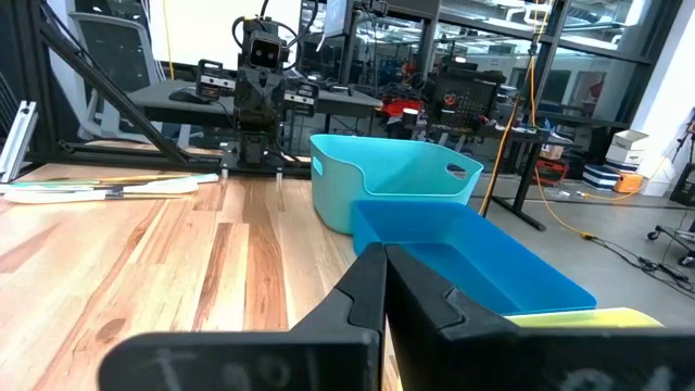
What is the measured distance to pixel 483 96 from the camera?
7.870 ft

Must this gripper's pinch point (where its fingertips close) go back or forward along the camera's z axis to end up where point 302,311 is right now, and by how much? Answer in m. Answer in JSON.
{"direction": "forward", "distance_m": 0.256}

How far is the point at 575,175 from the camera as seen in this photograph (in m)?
4.661

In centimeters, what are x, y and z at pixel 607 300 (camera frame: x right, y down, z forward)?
(154.2, 64.2, 211.6)

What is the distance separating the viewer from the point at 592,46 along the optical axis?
14.463 feet

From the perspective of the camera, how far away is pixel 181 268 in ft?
1.315

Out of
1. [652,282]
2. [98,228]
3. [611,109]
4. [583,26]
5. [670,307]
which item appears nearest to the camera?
[98,228]

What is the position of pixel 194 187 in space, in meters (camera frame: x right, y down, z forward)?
(-0.284, -0.013, 0.624)

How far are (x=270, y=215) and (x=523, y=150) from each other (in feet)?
13.353

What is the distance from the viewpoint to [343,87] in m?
1.241

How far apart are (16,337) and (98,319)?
5.3cm

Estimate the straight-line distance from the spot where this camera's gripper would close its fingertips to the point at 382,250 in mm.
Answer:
12

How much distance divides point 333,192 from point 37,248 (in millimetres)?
358

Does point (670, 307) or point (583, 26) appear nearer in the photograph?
point (670, 307)

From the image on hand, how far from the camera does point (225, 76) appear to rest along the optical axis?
1.767 feet

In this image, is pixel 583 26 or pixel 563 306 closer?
pixel 563 306

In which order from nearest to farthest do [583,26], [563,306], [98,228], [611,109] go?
[563,306] < [98,228] < [583,26] < [611,109]

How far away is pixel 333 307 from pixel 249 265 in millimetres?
390

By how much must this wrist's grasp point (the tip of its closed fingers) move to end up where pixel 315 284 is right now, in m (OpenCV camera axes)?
(-0.056, 0.086, 0.305)

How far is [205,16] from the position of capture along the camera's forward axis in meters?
2.825

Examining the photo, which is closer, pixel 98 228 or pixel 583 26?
pixel 98 228

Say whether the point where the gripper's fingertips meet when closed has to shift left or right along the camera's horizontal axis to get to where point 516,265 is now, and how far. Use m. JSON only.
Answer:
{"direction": "right", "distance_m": 0.191}

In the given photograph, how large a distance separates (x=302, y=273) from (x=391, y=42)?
3.650 metres

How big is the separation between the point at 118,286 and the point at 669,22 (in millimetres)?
6103

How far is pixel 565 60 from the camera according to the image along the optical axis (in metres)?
4.451

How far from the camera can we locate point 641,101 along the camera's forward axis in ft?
15.000

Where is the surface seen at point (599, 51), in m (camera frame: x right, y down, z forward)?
(3.119, -1.819, 4.411)
